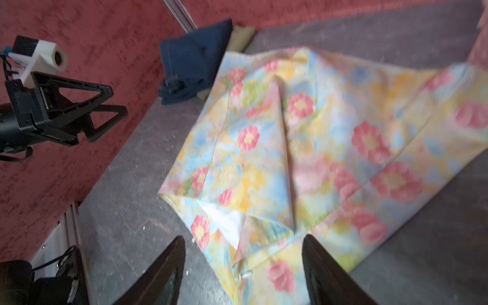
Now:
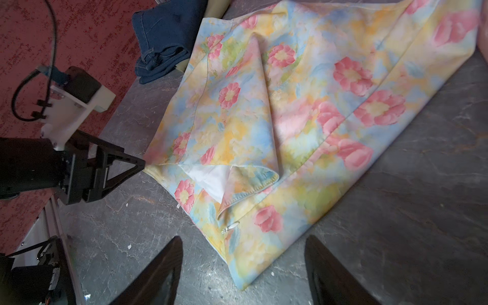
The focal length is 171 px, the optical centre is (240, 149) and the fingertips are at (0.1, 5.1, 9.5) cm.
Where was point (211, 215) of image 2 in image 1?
[225, 258]
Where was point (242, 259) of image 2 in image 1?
out of view
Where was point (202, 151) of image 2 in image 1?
[219, 191]
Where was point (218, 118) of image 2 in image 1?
[237, 159]
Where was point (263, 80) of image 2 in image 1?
[282, 129]
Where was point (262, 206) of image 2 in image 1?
[275, 259]
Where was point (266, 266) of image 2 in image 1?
out of view
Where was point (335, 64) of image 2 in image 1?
[354, 129]
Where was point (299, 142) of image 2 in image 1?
[315, 200]
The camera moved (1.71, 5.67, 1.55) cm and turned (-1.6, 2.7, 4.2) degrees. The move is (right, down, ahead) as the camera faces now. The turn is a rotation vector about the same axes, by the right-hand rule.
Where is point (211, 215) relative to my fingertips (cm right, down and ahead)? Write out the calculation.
Match in image 1: (225, 258)
Lens distortion: small, but non-square pixels can throw off triangulation
Depth by eye ≈ 22.9 cm
Right of the camera ≈ -4.0 cm
Down from the camera ≈ 8.2 cm
Offset = (right, down, depth) - fingertips = (-4.0, 8.2, 22.9) - (0.1, 5.1, 9.5) = (-4.1, 3.1, 13.4) cm
Between the fingers? no
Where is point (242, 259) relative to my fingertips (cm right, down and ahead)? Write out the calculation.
Match in image 1: out of view, so can't triangulate
Depth by eye ≈ 18.1 cm
Right of the camera ≈ 0.2 cm
Down from the camera ≈ 10.8 cm
Offset = (right, down, depth) - fingertips = (0.2, 10.8, 18.1) - (0.1, 5.1, 9.5) = (0.1, 5.7, 8.6) cm
Between the fingers? no
